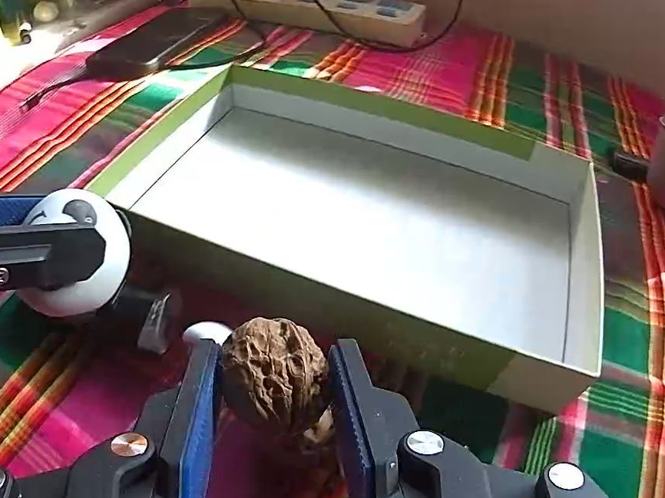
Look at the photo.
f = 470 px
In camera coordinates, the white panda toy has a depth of 153 mm.
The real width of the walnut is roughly 25 mm.
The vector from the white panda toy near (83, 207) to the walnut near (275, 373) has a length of 91 mm.
